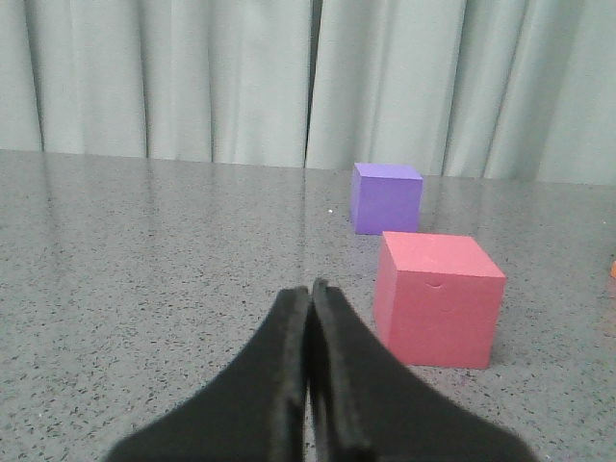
[request] Identify whichever of the point at (306, 346) and the point at (506, 100) lies farther from the camera.
[reply] Farther: the point at (506, 100)
[request] Can you tell how far the point at (258, 343) is from the camera?
[reply] About 9.0 cm.
[request] how far away is the point at (157, 231) from the camera in this shot
[reply] The depth is 44.9 cm.
